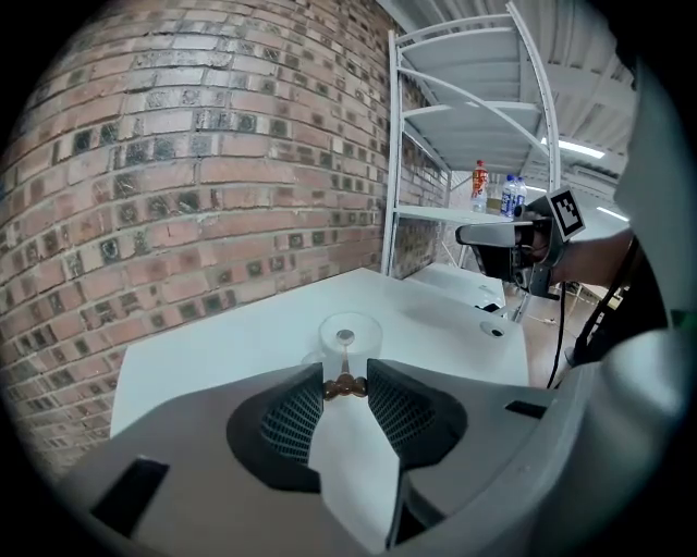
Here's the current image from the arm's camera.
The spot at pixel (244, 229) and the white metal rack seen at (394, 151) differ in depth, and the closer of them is the spot at pixel (244, 229).
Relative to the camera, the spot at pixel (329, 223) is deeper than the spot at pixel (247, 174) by 21 cm.
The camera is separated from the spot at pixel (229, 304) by 37 cm.
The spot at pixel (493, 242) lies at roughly 17 cm from the camera.
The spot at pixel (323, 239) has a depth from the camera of 53 cm.
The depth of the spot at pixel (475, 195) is 51 cm.
